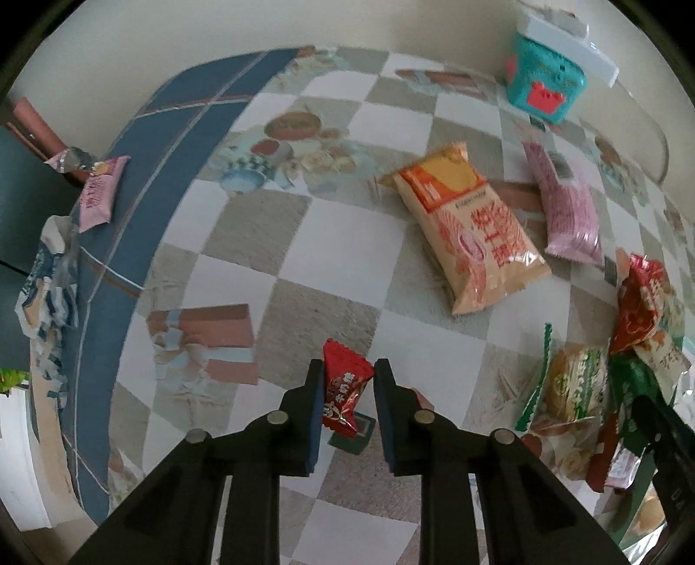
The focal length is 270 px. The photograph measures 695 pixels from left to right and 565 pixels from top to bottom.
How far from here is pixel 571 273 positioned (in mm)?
145

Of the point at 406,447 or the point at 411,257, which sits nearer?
the point at 406,447

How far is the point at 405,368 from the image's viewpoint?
141mm

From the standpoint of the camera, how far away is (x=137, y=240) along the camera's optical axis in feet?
0.589

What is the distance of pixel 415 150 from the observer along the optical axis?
17.7 cm

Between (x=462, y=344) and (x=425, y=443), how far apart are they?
88mm

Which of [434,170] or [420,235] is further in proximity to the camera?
[420,235]

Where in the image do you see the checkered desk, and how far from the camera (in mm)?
(303, 243), 164 mm

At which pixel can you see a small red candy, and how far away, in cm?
[343,393], 11.8 cm

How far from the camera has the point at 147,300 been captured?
0.164 metres

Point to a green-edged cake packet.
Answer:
(569, 386)

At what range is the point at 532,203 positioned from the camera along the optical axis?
0.160 metres

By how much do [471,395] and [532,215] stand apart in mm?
138

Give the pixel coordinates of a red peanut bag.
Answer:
(639,304)

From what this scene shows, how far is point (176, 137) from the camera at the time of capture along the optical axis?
0.697 ft

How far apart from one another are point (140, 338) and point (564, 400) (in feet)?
0.952

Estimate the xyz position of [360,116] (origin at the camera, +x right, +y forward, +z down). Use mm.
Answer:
(12, 191, -157)

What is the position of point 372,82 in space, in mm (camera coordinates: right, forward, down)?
(26, 205, -220)

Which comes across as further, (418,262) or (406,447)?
(418,262)

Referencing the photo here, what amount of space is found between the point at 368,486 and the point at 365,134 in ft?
0.806

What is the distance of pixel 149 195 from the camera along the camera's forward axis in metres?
0.192
